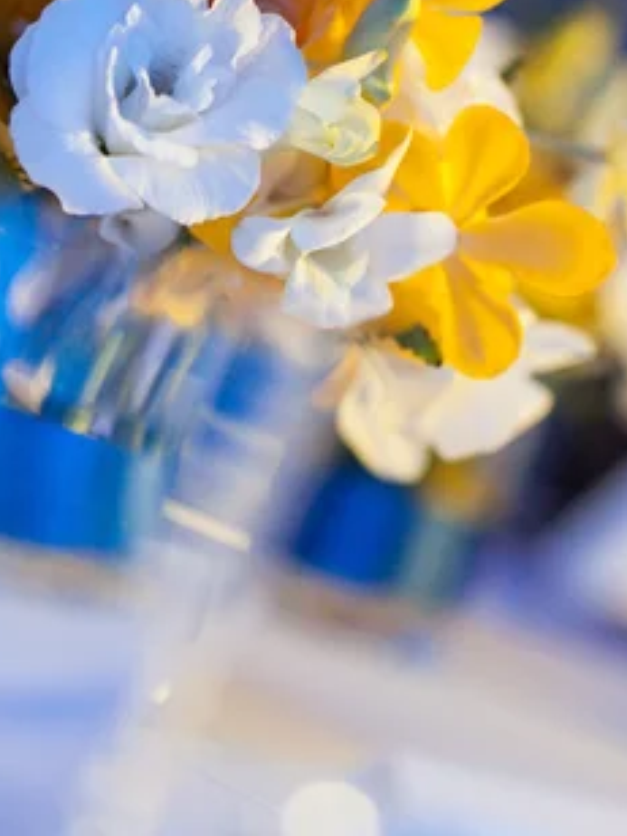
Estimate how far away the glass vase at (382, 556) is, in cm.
137.2
